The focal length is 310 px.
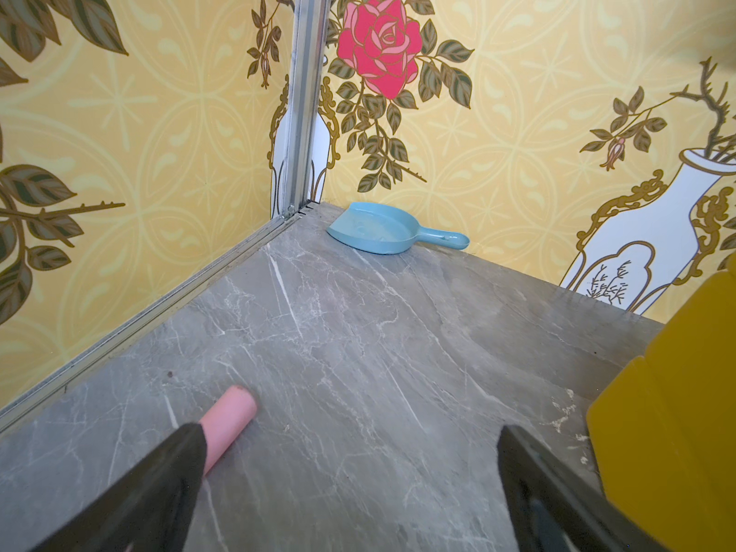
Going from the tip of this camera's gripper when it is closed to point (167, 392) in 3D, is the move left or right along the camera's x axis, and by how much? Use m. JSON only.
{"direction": "left", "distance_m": 0.141}

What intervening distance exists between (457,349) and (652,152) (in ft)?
1.17

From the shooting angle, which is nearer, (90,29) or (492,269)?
(90,29)

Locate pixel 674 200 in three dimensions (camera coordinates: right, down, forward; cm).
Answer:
(39.8, -9.3, 43.1)

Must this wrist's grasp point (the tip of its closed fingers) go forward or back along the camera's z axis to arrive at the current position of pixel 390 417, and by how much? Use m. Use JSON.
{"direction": "forward", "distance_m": 0.150}

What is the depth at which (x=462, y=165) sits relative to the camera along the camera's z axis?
477 mm

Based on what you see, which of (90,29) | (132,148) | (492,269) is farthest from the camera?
(492,269)

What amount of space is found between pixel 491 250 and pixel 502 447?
0.46 meters

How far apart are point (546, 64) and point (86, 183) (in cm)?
51.5

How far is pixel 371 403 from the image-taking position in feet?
0.83

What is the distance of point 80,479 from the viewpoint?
0.17m

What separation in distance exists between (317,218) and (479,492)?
0.38 metres

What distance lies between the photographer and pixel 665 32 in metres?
0.36

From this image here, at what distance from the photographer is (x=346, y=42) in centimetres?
44.5

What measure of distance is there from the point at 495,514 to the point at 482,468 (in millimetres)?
27

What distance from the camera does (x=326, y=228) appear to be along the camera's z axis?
453 millimetres

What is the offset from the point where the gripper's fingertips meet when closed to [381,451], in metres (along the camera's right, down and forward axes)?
(0.016, 0.068, 0.127)

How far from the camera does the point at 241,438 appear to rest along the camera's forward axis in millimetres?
205

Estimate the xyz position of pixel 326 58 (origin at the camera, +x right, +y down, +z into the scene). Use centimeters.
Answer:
(-6.5, -31.2, 46.0)

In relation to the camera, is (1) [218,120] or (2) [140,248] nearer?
(2) [140,248]

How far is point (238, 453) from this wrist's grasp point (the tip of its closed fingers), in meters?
0.14

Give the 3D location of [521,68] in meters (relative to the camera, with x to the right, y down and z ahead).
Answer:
(0.198, -0.252, 0.410)

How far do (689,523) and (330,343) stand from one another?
239 millimetres

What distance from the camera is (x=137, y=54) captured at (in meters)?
0.23

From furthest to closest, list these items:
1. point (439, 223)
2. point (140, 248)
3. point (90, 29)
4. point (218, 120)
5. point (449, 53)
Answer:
point (439, 223)
point (449, 53)
point (218, 120)
point (140, 248)
point (90, 29)

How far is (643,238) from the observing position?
46.1 cm
